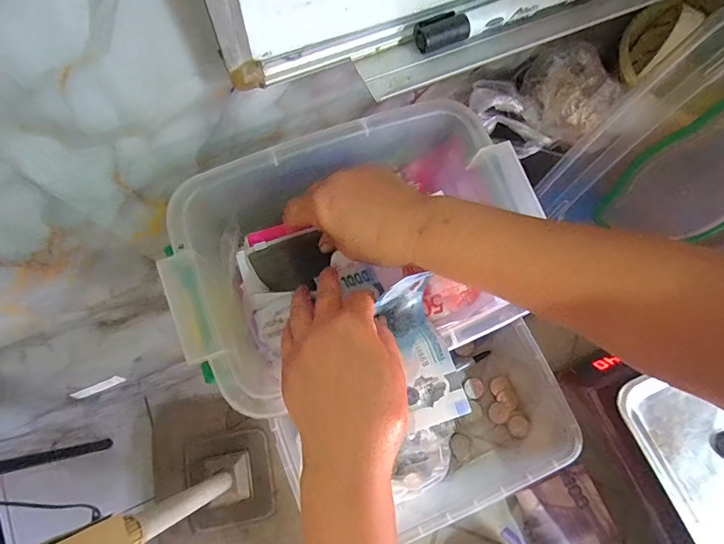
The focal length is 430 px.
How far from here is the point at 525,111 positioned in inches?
17.34

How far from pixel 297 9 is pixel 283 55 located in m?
0.035

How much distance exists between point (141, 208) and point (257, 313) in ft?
0.484

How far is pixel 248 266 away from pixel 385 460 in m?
0.229

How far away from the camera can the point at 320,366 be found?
273mm

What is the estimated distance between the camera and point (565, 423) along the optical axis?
40.2 cm

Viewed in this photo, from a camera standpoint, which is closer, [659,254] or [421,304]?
[659,254]

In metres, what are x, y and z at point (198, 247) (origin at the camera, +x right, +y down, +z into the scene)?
(-0.128, -0.019, 0.337)

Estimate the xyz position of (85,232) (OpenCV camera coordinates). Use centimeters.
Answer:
(-25.7, -3.6, 39.8)

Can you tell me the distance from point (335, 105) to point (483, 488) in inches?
16.00

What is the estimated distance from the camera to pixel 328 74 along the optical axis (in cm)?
36.0

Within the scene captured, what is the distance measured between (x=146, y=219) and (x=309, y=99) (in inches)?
7.61

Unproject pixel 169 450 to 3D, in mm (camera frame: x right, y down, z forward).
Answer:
(-470, 435, 1050)

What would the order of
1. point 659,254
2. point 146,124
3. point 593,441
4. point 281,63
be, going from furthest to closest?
point 593,441 > point 146,124 > point 281,63 > point 659,254

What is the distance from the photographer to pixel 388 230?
0.312 m

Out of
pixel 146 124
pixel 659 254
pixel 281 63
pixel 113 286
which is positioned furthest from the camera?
pixel 113 286

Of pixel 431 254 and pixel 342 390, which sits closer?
pixel 342 390

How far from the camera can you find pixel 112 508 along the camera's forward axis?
99.0cm

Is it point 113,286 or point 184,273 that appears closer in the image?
point 184,273

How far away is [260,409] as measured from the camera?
0.999 feet

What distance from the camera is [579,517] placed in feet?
1.397

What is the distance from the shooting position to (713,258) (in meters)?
0.245

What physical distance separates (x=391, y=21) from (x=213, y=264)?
0.227 metres
